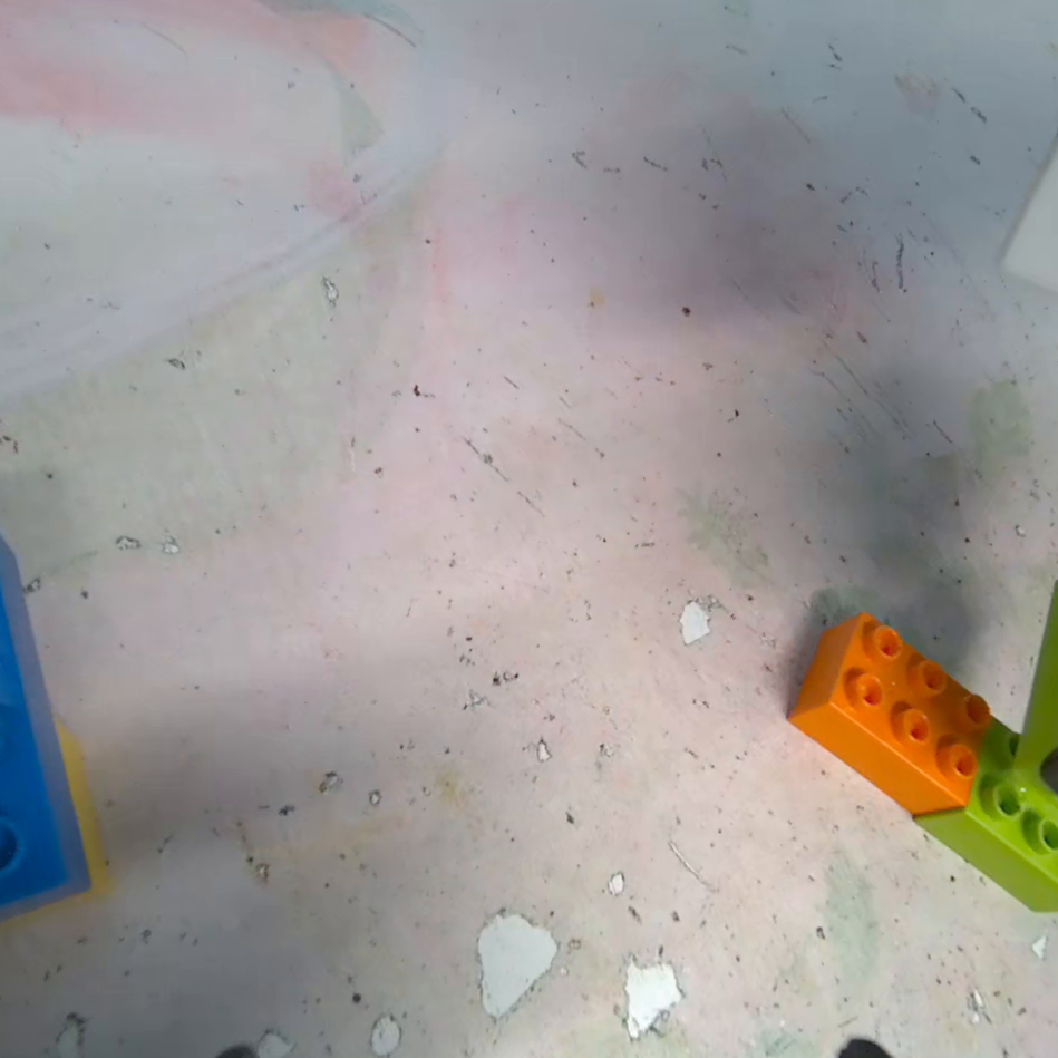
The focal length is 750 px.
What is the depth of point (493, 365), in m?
0.221
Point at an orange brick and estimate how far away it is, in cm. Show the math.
Pixel: (902, 724)
Edge pixels: (856, 770), (937, 664)
Size in the image = √((937 - 856)² + (770 - 664)²) = 133 px
Physical size ≈ 3.6 cm
Depth = focal length · physical size / size in the image = 750 · 3.6 / 133 = 20.3 cm
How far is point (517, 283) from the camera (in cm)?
23.3
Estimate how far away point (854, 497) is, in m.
0.250
